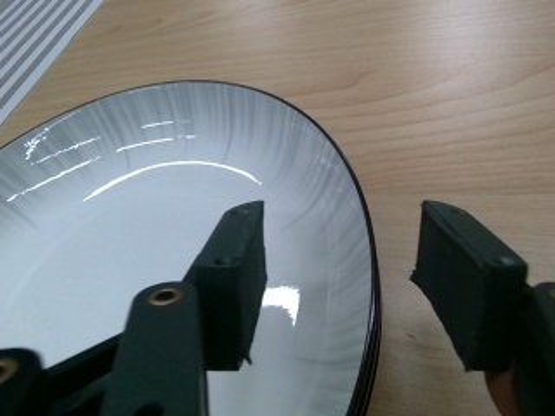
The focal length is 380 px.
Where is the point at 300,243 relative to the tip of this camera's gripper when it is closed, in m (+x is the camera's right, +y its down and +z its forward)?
(-0.010, 0.007, 0.033)

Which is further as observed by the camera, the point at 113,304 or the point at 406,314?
the point at 113,304

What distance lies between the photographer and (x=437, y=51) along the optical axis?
20.2 centimetres

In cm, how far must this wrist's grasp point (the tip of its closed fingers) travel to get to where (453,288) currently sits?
4.0

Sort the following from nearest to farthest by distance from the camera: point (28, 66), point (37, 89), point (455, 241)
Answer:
point (455, 241) < point (37, 89) < point (28, 66)

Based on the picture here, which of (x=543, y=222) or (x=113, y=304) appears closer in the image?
(x=543, y=222)

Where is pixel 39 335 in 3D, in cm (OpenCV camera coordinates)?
(-9.7, 5.2, 16.3)

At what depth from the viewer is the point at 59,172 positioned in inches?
7.06

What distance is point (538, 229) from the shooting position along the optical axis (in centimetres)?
13.1

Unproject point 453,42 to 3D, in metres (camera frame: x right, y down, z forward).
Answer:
(0.099, -0.093, 0.202)

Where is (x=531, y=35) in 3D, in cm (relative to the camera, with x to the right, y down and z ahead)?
(13.5, -9.2, 18.7)

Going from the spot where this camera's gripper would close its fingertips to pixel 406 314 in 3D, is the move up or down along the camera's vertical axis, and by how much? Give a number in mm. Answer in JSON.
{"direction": "down", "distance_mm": 31}

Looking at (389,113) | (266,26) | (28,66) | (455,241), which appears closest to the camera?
(455,241)

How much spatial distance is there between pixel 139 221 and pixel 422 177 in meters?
0.128

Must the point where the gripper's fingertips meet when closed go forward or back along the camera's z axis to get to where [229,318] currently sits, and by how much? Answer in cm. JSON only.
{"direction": "back", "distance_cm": 3.6}

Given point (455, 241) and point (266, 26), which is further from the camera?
point (266, 26)

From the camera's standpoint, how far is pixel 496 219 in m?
0.138

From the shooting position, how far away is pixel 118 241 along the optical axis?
6.88 inches

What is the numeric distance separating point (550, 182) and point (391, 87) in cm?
9.2

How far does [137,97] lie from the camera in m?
0.171

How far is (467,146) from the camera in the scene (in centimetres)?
16.1

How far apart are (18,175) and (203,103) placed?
0.087 m

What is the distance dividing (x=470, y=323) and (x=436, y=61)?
0.170 metres

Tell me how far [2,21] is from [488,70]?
49.0 centimetres

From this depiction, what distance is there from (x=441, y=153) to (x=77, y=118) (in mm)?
163

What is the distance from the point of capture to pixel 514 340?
6.7 cm

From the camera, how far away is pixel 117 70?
0.295 meters
